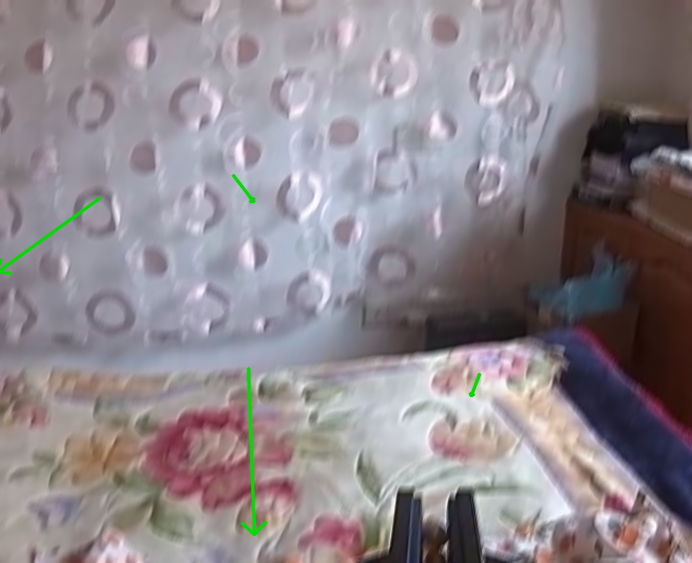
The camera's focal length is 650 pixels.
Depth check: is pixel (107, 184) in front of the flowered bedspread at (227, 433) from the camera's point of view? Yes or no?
no
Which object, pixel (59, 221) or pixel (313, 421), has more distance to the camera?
pixel (59, 221)
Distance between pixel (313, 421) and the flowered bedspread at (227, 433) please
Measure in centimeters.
about 17 cm
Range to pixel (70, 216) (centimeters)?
about 188 cm
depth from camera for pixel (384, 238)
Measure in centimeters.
about 214 cm
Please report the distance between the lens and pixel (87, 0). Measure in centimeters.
about 170 cm
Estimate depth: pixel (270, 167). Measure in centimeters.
about 199 cm
